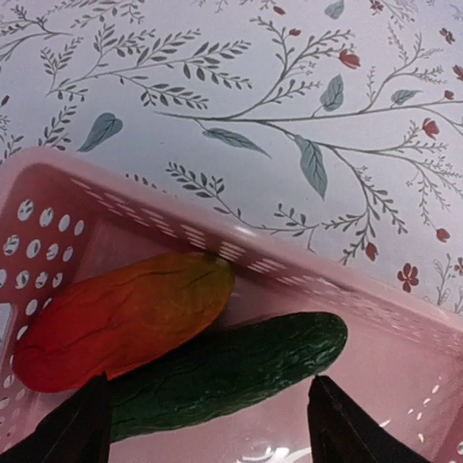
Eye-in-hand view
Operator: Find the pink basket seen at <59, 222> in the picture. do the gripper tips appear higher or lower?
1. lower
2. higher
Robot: 1.
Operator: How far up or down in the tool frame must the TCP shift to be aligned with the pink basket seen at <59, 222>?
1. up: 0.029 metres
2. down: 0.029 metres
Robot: 1.
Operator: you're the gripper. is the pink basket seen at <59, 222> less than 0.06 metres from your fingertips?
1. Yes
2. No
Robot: 2.
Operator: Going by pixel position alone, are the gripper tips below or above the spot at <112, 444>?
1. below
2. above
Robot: 2.
